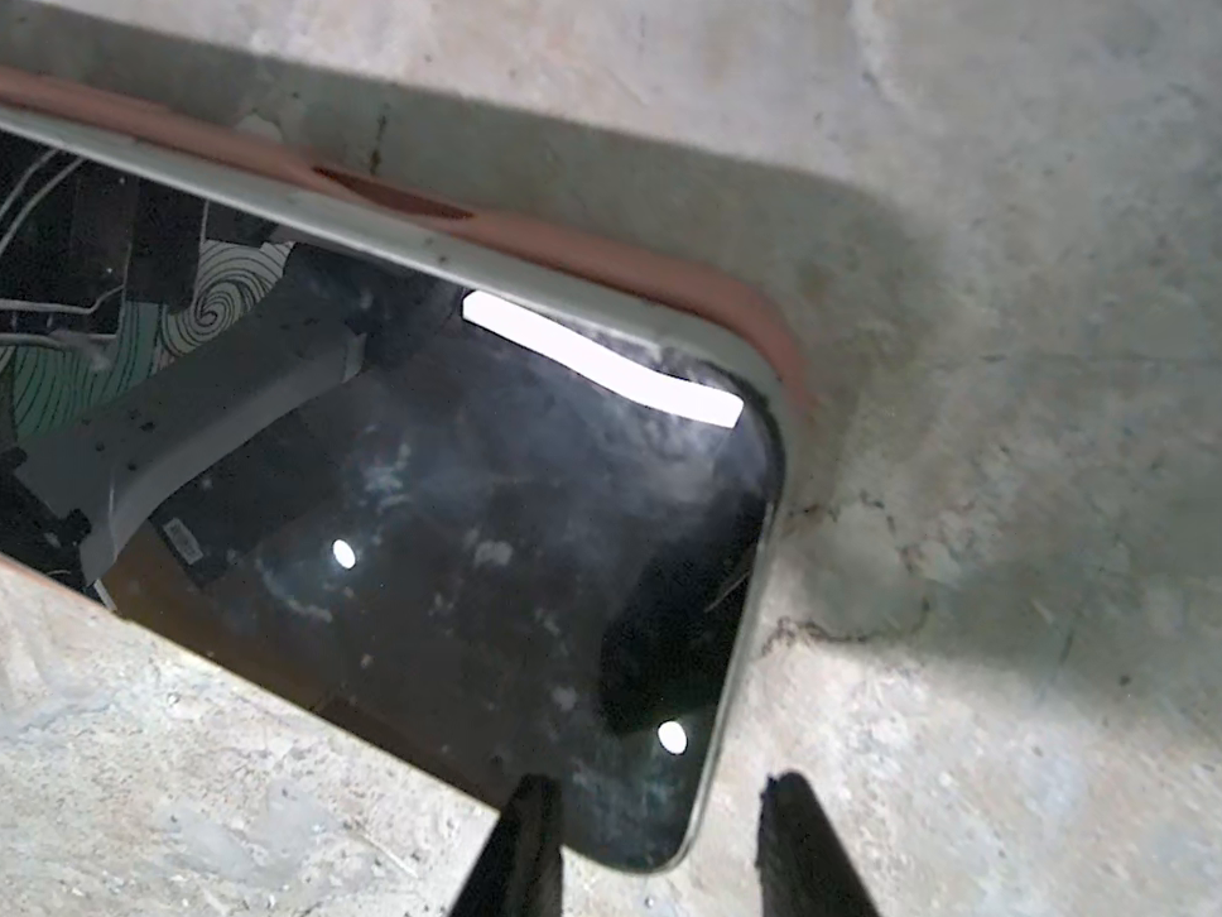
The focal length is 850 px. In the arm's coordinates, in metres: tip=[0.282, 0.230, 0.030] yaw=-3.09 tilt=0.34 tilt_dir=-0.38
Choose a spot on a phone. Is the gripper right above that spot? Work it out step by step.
Phone: pixel (383, 433)
Spot straight below the gripper: (676, 740)
Gap right in the image ≈ -0.037 m
Gap up in the image ≈ 0.034 m
Image right, in the arm's axes = (cos(yaw), sin(yaw)) = (cos(-3.09), sin(-3.09)) = (-0.999, -0.052)
Image up, in the arm's axes = (-sin(yaw), cos(yaw)) = (0.052, -0.999)
Move = gap right × image right + gap up × image up = -0.037 × (-0.999, -0.052) + 0.034 × (0.052, -0.999) = (0.039, -0.032) m
New position = tip + move = (0.282, 0.230) + (0.039, -0.032) = (0.321, 0.198) m
Distance to move = √(0.039² + (-0.032)²) = 0.050 m
Lined up (within 0.02 m)? 0.050 ≥ 0.02, so no
